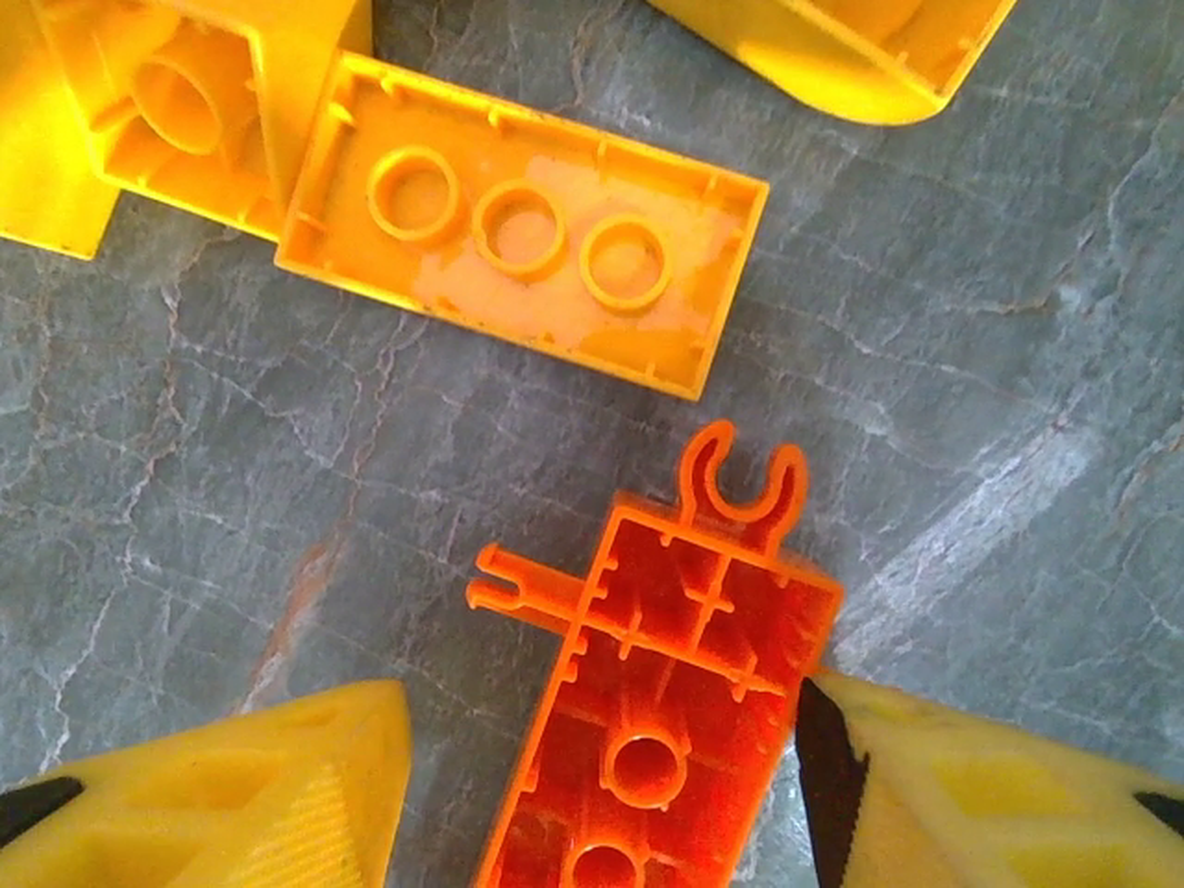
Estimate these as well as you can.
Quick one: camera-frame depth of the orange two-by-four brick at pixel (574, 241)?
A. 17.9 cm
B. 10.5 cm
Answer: B. 10.5 cm
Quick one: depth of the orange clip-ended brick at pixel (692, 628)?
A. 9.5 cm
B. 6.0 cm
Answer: A. 9.5 cm
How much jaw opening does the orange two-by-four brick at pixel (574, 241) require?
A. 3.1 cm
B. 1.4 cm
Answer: A. 3.1 cm
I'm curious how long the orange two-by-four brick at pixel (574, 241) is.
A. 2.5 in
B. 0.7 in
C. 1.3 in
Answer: A. 2.5 in
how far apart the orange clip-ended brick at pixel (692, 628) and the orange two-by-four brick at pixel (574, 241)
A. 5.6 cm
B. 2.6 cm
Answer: A. 5.6 cm
